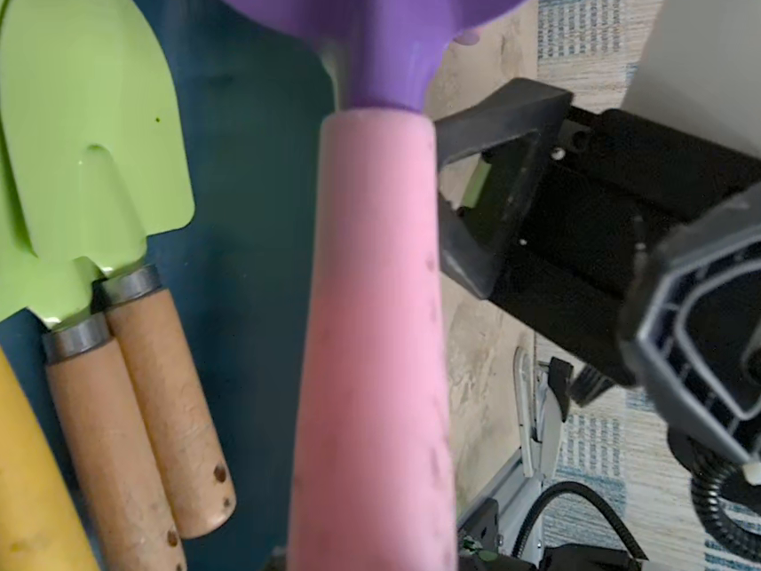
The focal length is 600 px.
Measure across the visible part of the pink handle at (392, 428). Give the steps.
Real size ≈ 2.0 cm
Edges: (297, 428), (447, 428)
Apparent size = 447 − 297 = 150 px
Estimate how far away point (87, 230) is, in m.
0.193
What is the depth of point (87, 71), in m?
0.190
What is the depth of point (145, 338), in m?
0.201
